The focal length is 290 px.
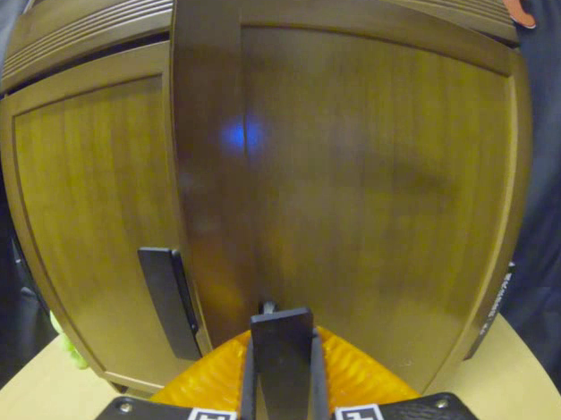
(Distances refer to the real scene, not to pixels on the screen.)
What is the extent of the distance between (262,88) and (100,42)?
156 millimetres

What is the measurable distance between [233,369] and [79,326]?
12.67 inches

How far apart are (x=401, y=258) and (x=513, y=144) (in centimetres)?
15.9

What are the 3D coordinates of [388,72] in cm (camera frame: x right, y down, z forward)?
(7.4, -10.6, 16.5)

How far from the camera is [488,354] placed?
44.9cm

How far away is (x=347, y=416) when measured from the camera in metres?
0.06

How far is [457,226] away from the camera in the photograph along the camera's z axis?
21.2 centimetres

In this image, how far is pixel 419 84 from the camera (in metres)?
0.17

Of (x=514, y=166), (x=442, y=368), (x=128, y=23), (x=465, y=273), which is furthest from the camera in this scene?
(x=442, y=368)

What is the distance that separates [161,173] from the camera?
0.20 metres

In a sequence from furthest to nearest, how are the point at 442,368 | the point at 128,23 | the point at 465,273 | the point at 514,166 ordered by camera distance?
the point at 442,368 > the point at 465,273 > the point at 514,166 > the point at 128,23

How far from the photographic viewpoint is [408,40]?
15.2 cm

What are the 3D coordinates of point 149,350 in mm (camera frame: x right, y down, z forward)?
(-156, 190, 278)

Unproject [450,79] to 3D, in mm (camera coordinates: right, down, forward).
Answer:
(131, -114, 171)

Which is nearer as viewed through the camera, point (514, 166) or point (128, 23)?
point (128, 23)

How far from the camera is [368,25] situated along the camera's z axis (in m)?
0.14

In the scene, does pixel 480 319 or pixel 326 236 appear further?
pixel 480 319

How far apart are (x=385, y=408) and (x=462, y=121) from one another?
8.69 inches

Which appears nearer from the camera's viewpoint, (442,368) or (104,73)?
(104,73)

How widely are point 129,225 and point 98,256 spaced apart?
0.199 ft

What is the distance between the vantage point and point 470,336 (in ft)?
0.87

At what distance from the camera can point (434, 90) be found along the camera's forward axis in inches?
6.82

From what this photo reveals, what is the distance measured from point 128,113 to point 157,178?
2.46 inches
